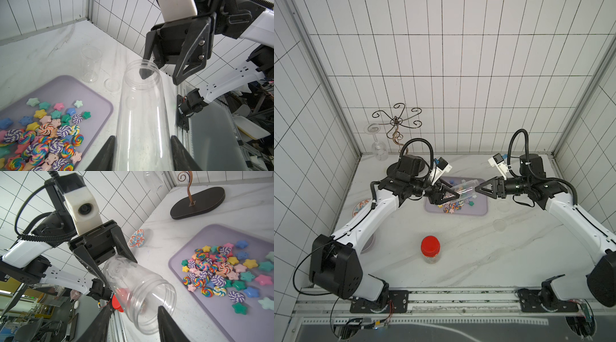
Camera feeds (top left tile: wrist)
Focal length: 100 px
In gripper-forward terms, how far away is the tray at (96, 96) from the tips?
24.3 cm from the fingertips.
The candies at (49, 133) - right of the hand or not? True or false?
False
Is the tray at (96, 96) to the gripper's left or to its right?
Left, as far as I can tell.
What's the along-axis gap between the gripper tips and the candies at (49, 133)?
Around 9.7 cm to go.
